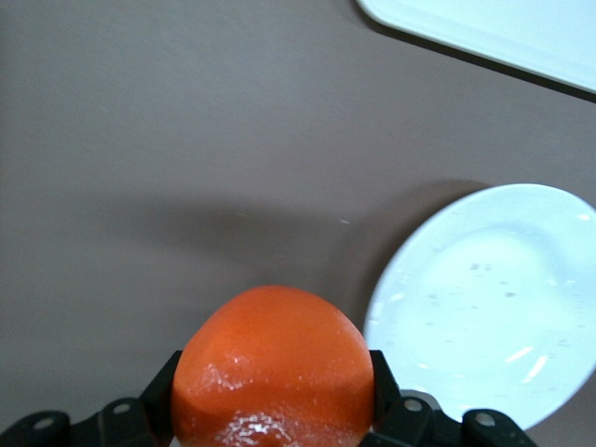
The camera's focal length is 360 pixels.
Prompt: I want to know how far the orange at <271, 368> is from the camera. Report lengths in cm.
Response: about 10.7 centimetres

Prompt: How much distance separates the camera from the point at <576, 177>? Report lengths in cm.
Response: about 29.4 centimetres

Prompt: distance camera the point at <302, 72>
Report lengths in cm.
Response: about 23.5 centimetres

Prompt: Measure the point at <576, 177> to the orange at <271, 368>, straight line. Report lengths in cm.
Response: about 31.3 centimetres

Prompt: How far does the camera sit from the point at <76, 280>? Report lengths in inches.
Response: about 9.4 inches

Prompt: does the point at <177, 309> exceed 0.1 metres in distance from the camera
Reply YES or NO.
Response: YES

